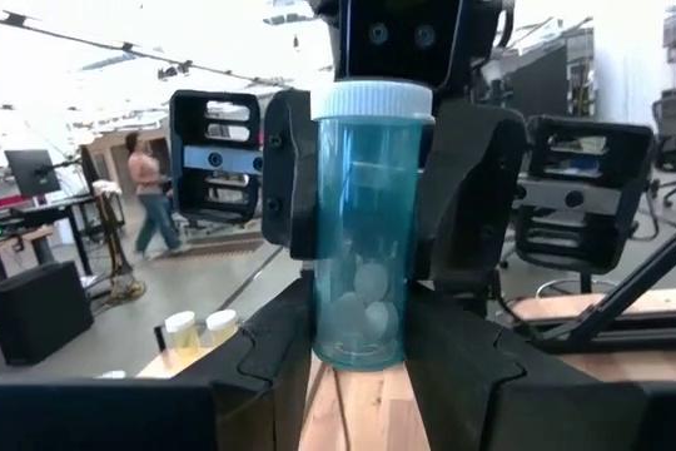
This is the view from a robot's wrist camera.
camera frame is x right, y down, z forward. where is the blue bottle, in mm?
Answer:
(9, -24, 84)
